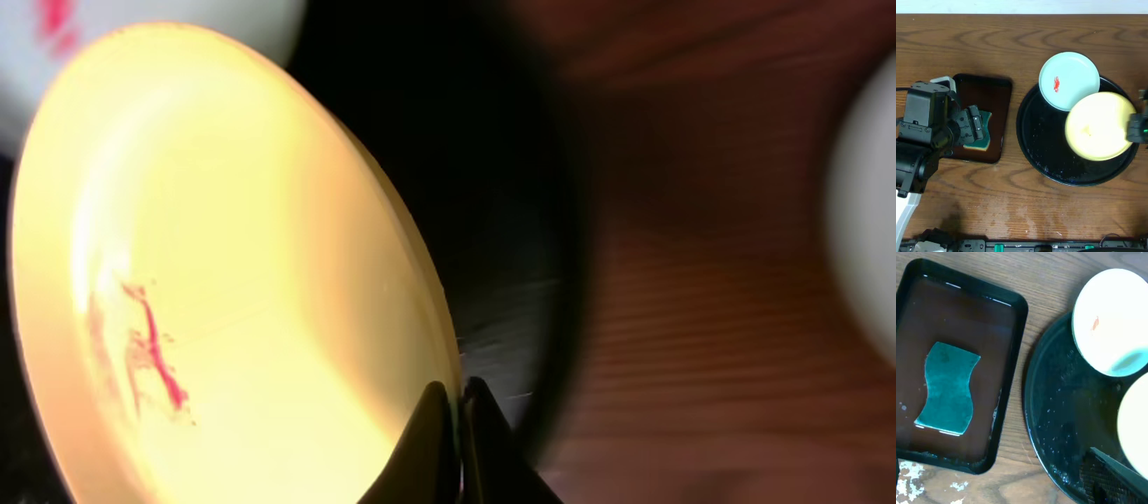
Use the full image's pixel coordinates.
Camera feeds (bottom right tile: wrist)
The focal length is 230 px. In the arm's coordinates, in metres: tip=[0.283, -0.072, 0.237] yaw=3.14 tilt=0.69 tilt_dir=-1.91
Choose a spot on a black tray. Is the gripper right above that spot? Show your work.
Black tray: at (1051, 413)
Spot straight below the gripper: (944, 432)
Offset right in the image ≈ 0.170 m
Offset up in the image ≈ 0.028 m
Image right, in the arm's axes = (cos(yaw), sin(yaw)) = (cos(3.14), sin(3.14)) = (-1.000, 0.002)
Image up, in the arm's axes = (-sin(yaw), cos(yaw)) = (-0.002, -1.000)
Move = offset right · image right + offset up · image up = 0.170 · (-1.000, 0.002) + 0.028 · (-0.002, -1.000) = (-0.170, -0.028) m
Goal = tip + move = (0.283, -0.072) + (-0.170, -0.028) = (0.113, -0.100) m
Distance to move = √((-0.170)² + (-0.028)²) = 0.172 m
Lined up (within 0.02 m)? 0.172 ≥ 0.02, so no
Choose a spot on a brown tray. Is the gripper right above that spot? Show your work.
Brown tray: at (904, 357)
Spot straight below the gripper: (944, 432)
Offset right in the image ≈ -0.060 m
Offset up in the image ≈ 0.104 m
Image right, in the arm's axes = (cos(yaw), sin(yaw)) = (cos(3.14), sin(3.14)) = (-1.000, 0.002)
Image up, in the arm's axes = (-sin(yaw), cos(yaw)) = (-0.002, -1.000)
Move = offset right · image right + offset up · image up = -0.060 · (-1.000, 0.002) + 0.104 · (-0.002, -1.000) = (0.060, -0.104) m
Goal = tip + move = (0.283, -0.072) + (0.060, -0.104) = (0.343, -0.176) m
Distance to move = √(0.060² + (-0.104)²) = 0.120 m
Lined up (within 0.02 m)? 0.120 ≥ 0.02, so no
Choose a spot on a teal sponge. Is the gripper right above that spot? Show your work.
Teal sponge: at (948, 388)
Spot straight below the gripper: (944, 432)
Offset right in the image ≈ 0.002 m
Offset up in the image ≈ 0.060 m
Image right, in the arm's axes = (cos(yaw), sin(yaw)) = (cos(3.14), sin(3.14)) = (-1.000, 0.002)
Image up, in the arm's axes = (-sin(yaw), cos(yaw)) = (-0.002, -1.000)
Move = offset right · image right + offset up · image up = 0.002 · (-1.000, 0.002) + 0.060 · (-0.002, -1.000) = (-0.002, -0.060) m
Goal = tip + move = (0.283, -0.072) + (-0.002, -0.060) = (0.281, -0.132) m
Distance to move = √((-0.002)² + (-0.060)²) = 0.060 m
Lined up (within 0.02 m)? 0.060 ≥ 0.02, so no
